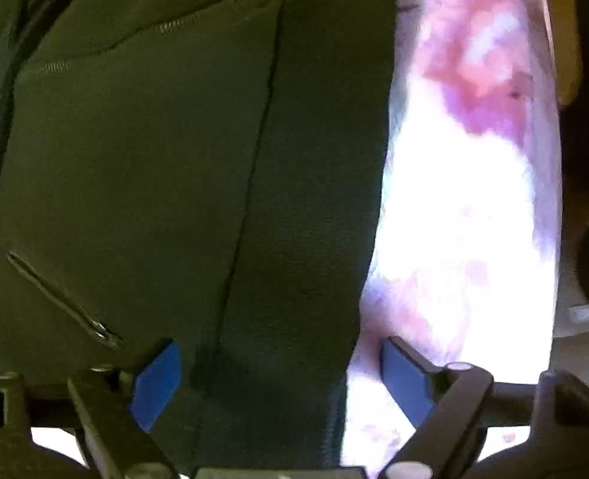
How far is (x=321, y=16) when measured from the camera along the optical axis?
16.8cm

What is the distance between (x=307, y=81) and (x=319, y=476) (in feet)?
0.474

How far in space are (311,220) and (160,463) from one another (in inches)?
4.36

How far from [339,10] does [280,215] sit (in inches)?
3.47

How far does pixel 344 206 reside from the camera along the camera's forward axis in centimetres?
16.0

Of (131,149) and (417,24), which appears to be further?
(131,149)

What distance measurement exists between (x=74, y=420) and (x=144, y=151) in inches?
5.93

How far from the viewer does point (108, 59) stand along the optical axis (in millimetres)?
236

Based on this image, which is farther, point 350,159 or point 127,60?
point 127,60

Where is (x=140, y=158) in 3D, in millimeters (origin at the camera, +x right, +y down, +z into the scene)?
(-75, -40, 210)

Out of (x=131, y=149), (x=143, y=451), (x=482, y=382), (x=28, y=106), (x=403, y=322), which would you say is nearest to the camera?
(x=143, y=451)

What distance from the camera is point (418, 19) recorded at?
15.8 centimetres

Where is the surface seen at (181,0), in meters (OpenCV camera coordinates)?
(-0.059, -0.127, 0.208)

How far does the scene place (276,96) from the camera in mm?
172

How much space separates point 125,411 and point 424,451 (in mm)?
58

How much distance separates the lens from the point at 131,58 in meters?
0.224

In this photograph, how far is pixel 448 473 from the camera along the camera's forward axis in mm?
64

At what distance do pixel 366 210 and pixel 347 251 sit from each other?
0.016 m

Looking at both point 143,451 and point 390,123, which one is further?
point 390,123

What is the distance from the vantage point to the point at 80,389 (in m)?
0.087

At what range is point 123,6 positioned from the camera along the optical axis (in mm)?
235

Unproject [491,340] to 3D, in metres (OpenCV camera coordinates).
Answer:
(0.069, 0.035, 0.143)

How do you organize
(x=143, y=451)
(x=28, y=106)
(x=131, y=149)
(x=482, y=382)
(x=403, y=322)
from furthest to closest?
1. (x=28, y=106)
2. (x=131, y=149)
3. (x=403, y=322)
4. (x=482, y=382)
5. (x=143, y=451)
